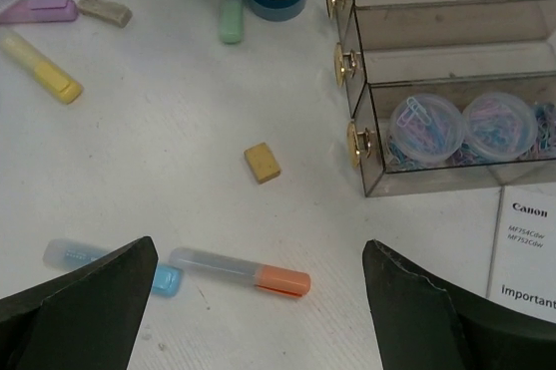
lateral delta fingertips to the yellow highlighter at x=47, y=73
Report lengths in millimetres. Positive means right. -219
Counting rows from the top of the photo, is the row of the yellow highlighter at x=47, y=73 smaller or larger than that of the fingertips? smaller
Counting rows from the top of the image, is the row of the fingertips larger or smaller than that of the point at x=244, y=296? smaller
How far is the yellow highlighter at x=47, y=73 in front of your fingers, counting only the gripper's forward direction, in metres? 0.259
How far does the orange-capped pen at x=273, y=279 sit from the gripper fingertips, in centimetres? 17.2
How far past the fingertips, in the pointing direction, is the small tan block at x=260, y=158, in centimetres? 17.7
